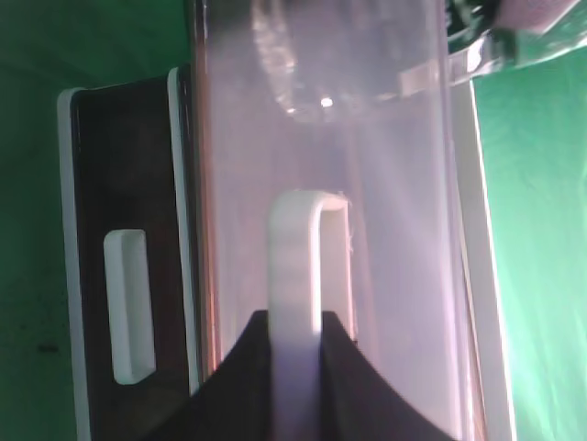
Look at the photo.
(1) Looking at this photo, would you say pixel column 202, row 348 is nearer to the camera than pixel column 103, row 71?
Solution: Yes.
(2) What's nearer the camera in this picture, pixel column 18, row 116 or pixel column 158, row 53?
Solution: Pixel column 18, row 116.
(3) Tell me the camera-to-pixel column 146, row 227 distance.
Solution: 32.9 cm.
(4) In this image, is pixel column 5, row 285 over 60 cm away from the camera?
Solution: No.
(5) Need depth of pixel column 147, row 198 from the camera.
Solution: 33.1 cm.
